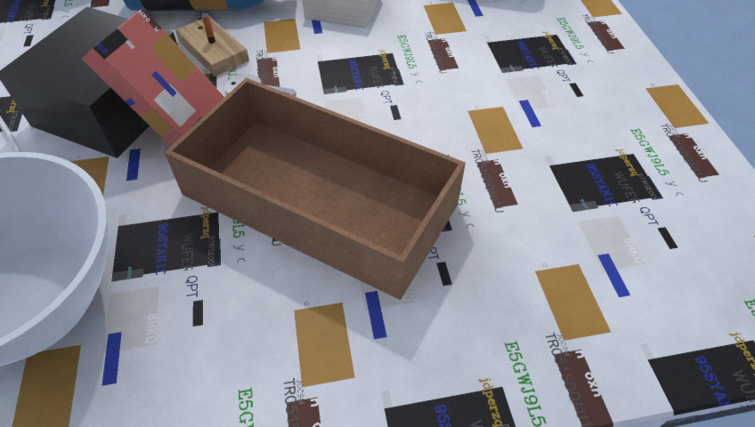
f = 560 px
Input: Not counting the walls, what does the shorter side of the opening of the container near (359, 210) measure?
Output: roughly 79 millimetres
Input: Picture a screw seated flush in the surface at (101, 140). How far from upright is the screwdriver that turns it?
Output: roughly 90 deg
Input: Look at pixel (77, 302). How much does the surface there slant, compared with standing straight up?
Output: roughly 21 deg
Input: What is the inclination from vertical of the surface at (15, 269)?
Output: roughly 90 deg
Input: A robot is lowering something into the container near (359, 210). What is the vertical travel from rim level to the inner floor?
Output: roughly 39 millimetres
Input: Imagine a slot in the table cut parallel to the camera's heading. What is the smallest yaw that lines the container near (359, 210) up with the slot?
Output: roughly 61 deg
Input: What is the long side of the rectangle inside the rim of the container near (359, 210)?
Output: roughly 165 millimetres
